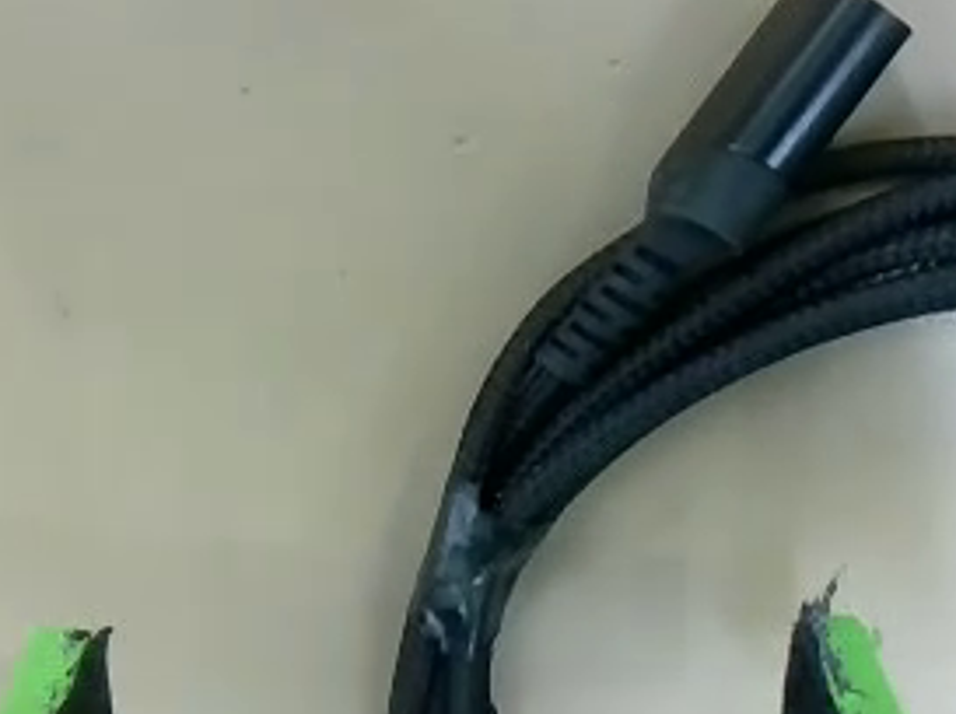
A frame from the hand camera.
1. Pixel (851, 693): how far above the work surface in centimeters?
4.0 centimeters
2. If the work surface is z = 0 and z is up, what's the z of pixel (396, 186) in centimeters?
0.0 centimeters
